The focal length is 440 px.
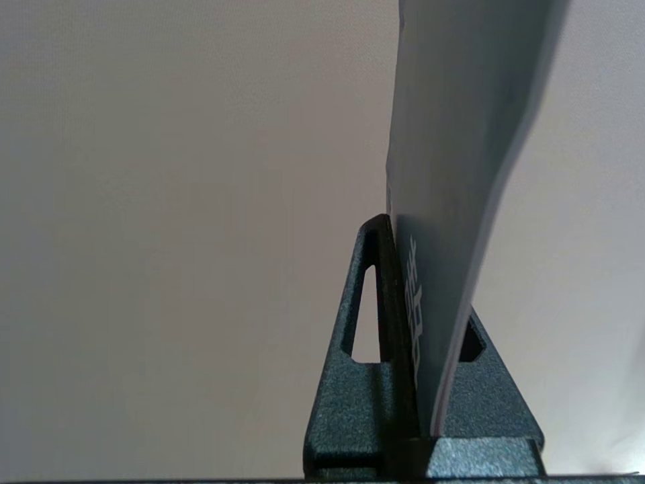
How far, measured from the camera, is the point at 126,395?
460 mm

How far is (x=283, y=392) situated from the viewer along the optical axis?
19.21 inches

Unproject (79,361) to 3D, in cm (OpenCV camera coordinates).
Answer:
(-22.6, 11.2, 42.3)

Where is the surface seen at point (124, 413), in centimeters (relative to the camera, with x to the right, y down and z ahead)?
(-20.9, 18.2, 47.5)

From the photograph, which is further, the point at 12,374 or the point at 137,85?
the point at 12,374

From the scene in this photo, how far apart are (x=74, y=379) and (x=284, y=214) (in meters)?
0.273

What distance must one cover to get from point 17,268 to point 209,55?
0.750ft

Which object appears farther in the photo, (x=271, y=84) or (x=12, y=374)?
(x=12, y=374)

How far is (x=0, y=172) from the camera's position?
0.307 meters

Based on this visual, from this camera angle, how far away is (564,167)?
35.5 cm

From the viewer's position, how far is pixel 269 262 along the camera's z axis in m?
0.378

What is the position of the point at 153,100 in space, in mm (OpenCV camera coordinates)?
(-108, -90, 289)

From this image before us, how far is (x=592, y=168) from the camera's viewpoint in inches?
14.14

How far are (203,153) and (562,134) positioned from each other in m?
0.275

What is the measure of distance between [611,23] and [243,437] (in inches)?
21.39

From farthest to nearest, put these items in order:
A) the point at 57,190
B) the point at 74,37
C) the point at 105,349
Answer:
the point at 105,349 → the point at 57,190 → the point at 74,37

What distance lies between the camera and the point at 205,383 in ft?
1.520

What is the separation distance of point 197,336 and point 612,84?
0.408 metres

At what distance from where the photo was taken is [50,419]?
46.7 centimetres

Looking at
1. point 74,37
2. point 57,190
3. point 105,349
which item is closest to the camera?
point 74,37

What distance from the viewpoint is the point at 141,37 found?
26.6cm

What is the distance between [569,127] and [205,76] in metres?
0.273

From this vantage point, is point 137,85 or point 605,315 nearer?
point 137,85
